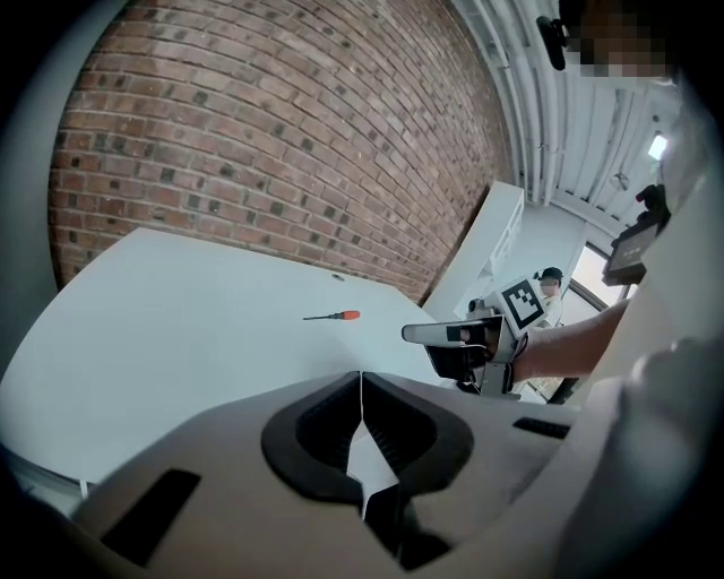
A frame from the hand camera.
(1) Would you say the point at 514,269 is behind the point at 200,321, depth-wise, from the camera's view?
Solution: Yes.
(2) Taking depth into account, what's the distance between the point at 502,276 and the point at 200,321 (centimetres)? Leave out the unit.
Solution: 272.6
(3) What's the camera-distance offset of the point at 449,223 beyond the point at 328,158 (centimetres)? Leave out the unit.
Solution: 63.0
